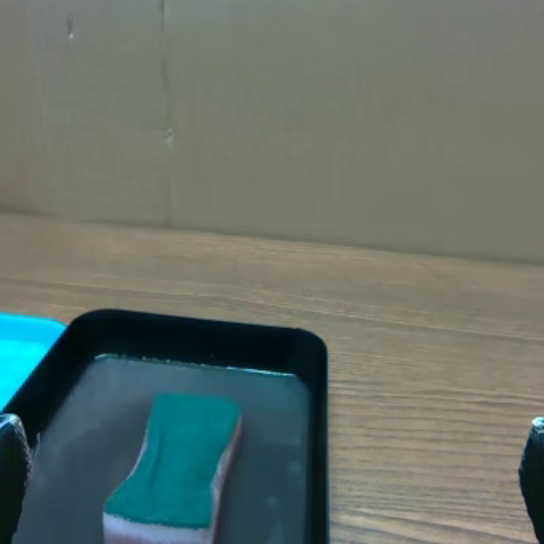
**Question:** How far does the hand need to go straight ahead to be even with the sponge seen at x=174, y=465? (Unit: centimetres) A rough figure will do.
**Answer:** 13

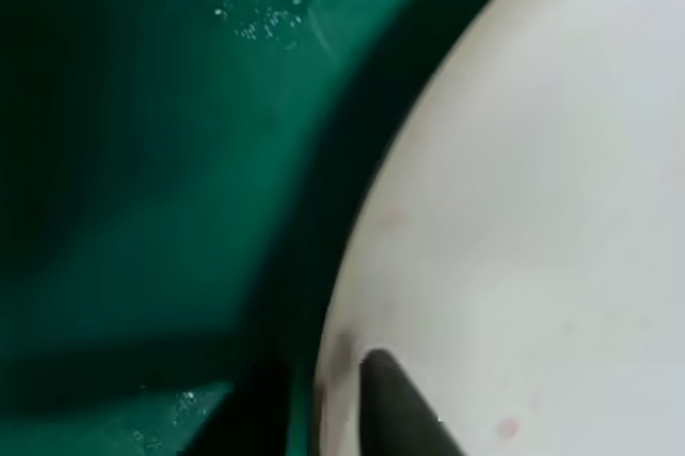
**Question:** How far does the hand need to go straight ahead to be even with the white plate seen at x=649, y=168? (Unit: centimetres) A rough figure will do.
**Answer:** 3

